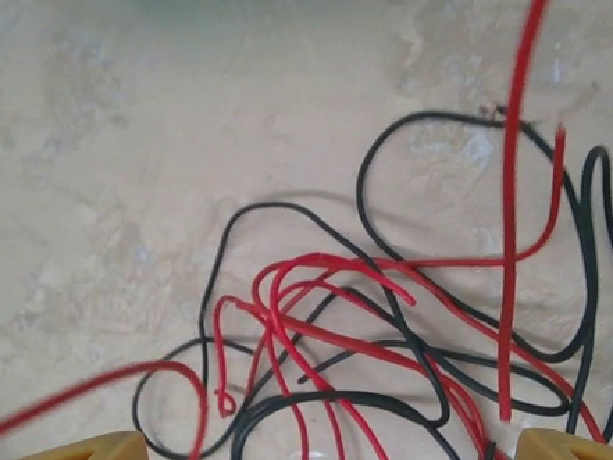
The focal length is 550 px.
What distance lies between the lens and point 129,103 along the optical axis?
39.5 centimetres

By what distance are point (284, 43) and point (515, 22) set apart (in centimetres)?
13.2

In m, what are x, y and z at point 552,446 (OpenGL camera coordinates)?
(0.038, -0.033, -0.080)

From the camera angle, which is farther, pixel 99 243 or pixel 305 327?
pixel 99 243

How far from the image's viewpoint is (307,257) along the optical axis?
0.277 meters

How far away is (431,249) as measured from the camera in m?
0.249

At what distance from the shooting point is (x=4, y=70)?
1.662 ft

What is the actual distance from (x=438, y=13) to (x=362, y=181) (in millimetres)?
90

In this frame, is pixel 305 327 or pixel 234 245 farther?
pixel 234 245

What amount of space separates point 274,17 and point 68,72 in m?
0.205

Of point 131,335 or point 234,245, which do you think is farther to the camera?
point 131,335

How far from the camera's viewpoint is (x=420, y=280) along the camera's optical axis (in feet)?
0.794

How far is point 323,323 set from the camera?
0.895 ft

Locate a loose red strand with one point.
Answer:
(510,206)

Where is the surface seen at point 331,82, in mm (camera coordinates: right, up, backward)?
(14, 79, -298)

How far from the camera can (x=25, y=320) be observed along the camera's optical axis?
42.0cm

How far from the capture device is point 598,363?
202 mm

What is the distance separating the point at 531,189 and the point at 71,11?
0.403m
